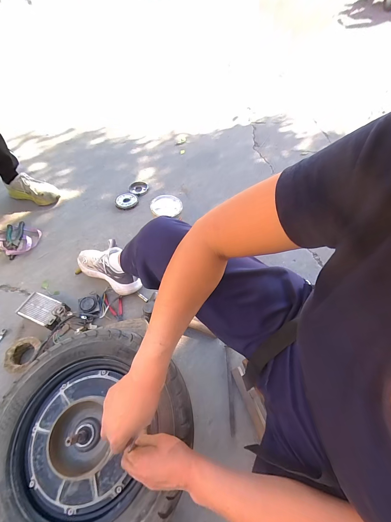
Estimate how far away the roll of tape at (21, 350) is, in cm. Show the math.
Endpoints: (32, 336), (9, 373)
Physical size ≈ 12.4 cm
Size in pixels = √((32 - 9)² + (373 - 336)²) = 44 px
Focal length ≈ 230 px
Depth = focal length × physical size / size in pixels = 230 × 12.4 / 44 = 64.8 cm
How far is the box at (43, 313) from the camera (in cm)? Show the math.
Endpoints: (16, 311), (71, 314)
Physical size ≈ 17.5 cm
Size in pixels = √((71 - 16)² + (314 - 311)²) = 55 px
Depth = focal length × physical size / size in pixels = 230 × 17.5 / 55 = 73.2 cm
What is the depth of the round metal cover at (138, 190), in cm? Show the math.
Endpoints: (128, 188), (148, 188)
Physical size ≈ 10.2 cm
Size in pixels = 148 - 128 = 20 px
Depth = focal length × physical size / size in pixels = 230 × 10.2 / 20 = 117.3 cm
